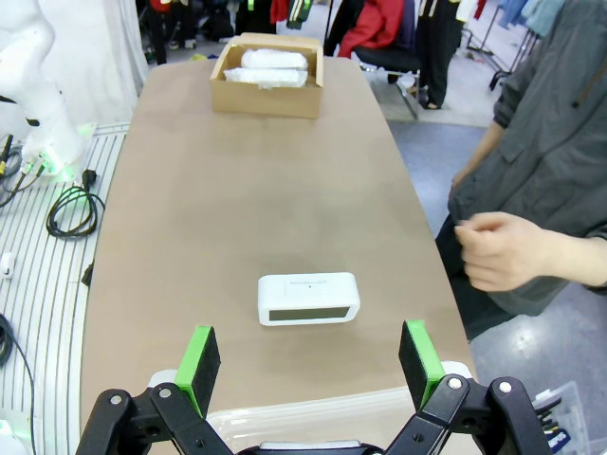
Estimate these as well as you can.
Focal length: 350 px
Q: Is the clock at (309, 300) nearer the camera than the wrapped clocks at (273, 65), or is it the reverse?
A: clock
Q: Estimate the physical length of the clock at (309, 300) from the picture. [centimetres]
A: 13
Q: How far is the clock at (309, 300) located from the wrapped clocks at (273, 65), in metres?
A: 0.57
